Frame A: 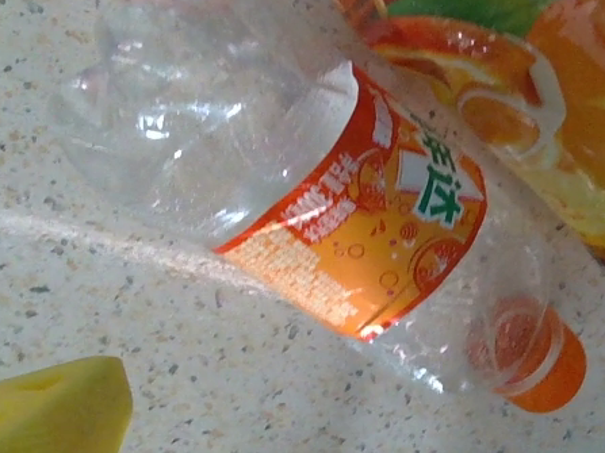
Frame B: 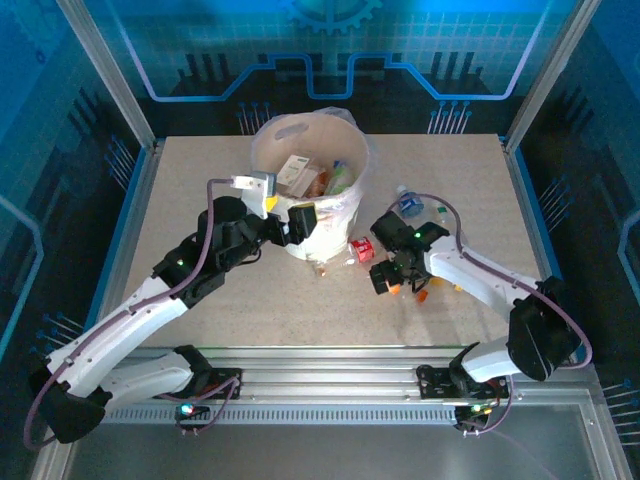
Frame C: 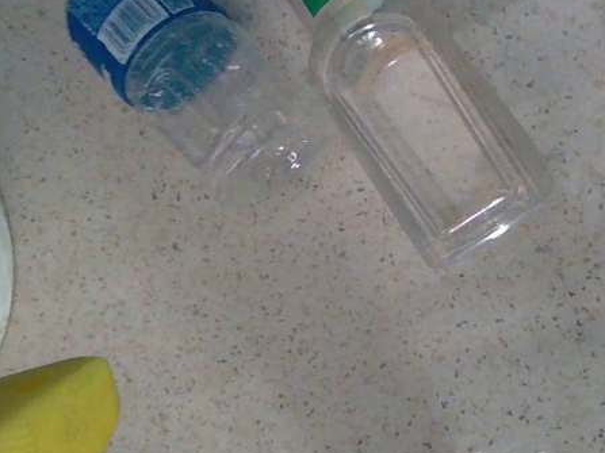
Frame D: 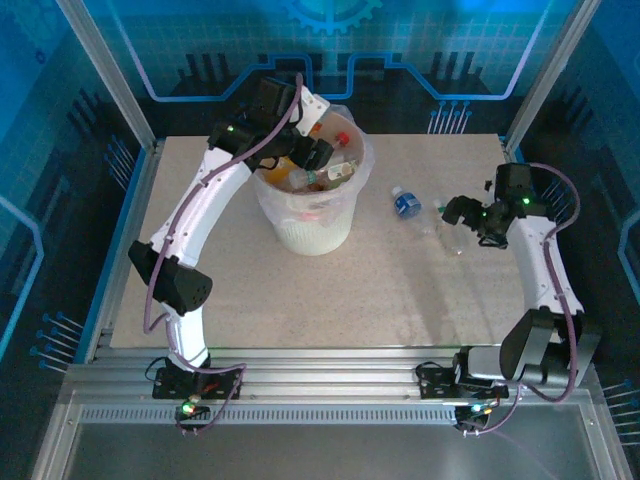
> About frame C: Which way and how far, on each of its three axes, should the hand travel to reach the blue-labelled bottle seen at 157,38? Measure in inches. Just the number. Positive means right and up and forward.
[-3.6, +1.2, +6.3]
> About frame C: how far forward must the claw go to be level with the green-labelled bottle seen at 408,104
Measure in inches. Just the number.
4.9
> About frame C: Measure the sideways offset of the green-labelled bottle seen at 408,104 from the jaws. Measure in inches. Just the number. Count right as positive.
+0.5
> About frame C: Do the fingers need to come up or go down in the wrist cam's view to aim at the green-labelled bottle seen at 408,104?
up
